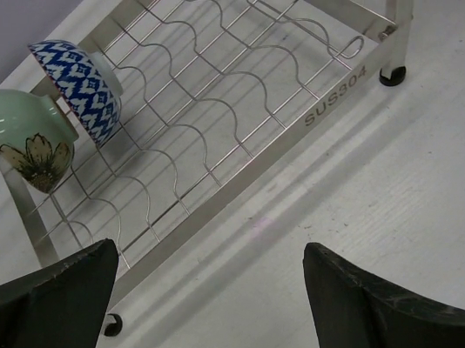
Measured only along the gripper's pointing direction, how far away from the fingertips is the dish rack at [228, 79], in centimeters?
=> 29.1 centimeters
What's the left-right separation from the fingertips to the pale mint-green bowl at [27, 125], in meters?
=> 0.177 meters to the left
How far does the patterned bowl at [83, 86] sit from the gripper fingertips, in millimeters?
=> 242 millimeters
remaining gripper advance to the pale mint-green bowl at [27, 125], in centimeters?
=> 18.0 centimeters
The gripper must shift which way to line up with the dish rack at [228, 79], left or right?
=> right
